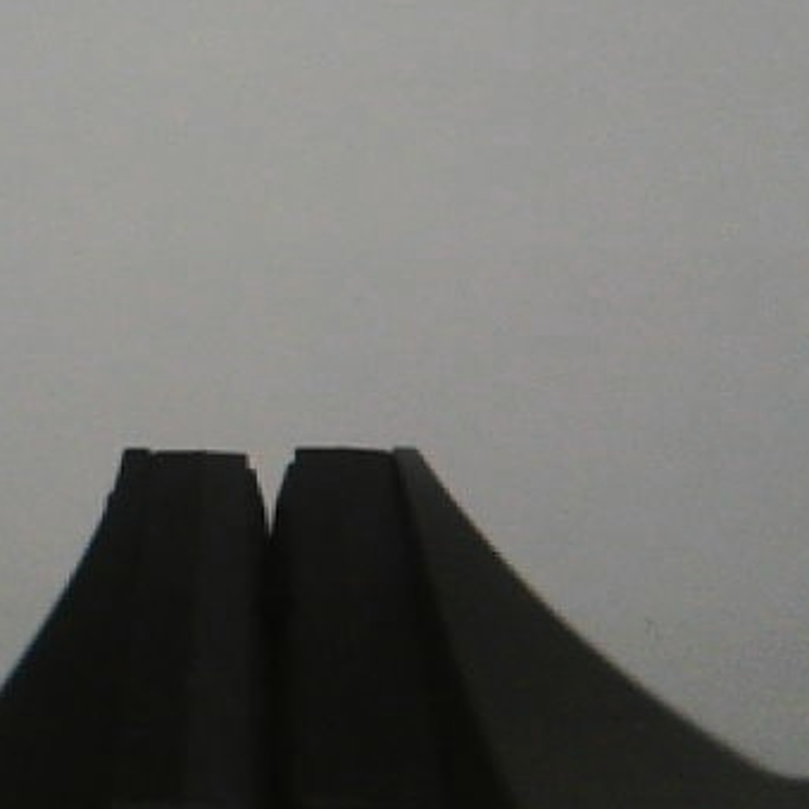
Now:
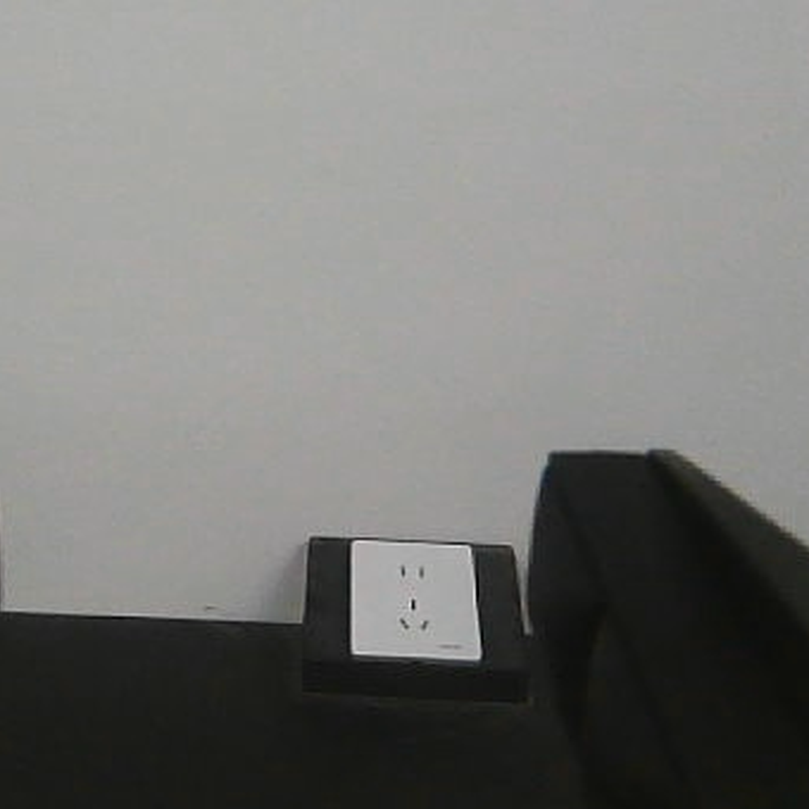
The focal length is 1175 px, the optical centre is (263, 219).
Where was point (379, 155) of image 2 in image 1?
[382, 307]
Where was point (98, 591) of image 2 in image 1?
hidden
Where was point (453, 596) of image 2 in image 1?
hidden
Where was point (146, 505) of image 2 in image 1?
hidden
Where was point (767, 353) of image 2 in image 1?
[749, 502]
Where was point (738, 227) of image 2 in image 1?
[719, 381]
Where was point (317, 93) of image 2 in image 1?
[326, 248]
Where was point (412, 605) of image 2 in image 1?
hidden
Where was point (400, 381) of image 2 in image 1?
hidden
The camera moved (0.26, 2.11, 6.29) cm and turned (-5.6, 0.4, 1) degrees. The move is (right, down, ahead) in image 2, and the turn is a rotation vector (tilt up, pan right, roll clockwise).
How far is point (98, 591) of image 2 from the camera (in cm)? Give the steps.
Same point in image 1: hidden, so can't triangulate
Depth ≈ 87.5 cm
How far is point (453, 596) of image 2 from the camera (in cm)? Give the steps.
Same point in image 1: hidden, so can't triangulate
Depth ≈ 78.2 cm
